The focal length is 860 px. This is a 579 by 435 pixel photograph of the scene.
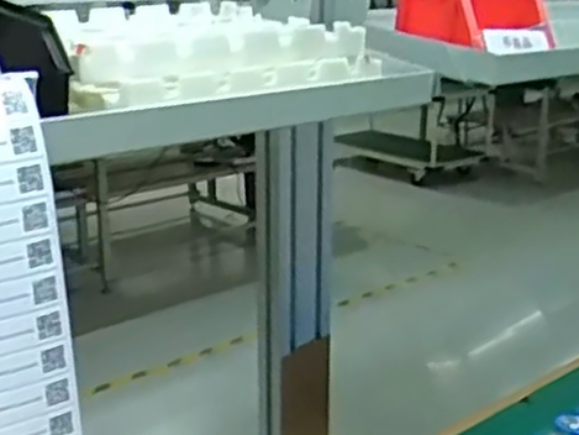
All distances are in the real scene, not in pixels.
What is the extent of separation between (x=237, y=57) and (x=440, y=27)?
1.084ft

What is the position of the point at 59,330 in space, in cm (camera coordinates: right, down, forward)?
(-13.8, 6.8, 51.4)

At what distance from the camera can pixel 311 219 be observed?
98.3cm

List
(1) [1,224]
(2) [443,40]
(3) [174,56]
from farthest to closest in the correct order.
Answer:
(2) [443,40]
(3) [174,56]
(1) [1,224]

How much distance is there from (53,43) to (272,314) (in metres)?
0.526

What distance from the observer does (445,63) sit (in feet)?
2.740

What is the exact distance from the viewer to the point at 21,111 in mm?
483

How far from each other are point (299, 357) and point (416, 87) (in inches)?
15.01

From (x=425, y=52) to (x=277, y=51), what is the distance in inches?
10.53

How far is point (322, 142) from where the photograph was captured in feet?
3.194

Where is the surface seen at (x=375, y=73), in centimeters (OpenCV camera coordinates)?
(6.8, -11.4, 68.6)

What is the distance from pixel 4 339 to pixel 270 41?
0.284 m

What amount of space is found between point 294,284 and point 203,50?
445mm

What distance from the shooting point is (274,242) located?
0.972 meters

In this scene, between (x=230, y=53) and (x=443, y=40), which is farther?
(x=443, y=40)

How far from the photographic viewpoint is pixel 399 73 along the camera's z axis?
0.773 m

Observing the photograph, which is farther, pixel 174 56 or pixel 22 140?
pixel 174 56

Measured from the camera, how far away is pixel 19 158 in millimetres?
480

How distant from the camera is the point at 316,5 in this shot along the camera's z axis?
0.930 m

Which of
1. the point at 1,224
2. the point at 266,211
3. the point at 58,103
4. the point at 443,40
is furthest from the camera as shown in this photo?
the point at 266,211

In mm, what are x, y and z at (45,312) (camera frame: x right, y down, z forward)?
(-144, 56, 504)

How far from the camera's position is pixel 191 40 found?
1.952 feet
